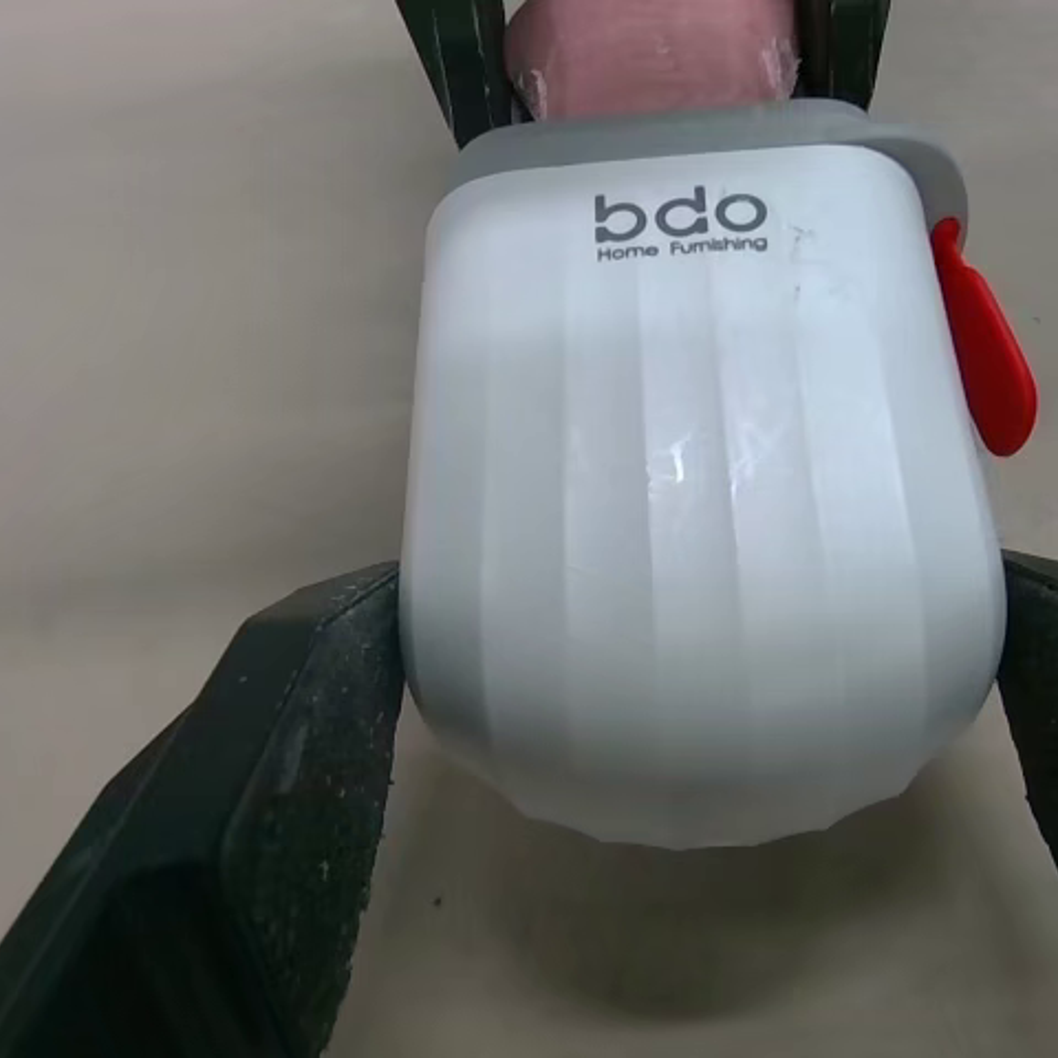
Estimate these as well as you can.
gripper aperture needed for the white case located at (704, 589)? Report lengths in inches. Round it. 2 inches
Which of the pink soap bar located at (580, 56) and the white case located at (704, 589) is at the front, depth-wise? the white case
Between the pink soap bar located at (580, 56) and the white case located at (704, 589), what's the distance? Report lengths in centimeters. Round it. 9 centimeters
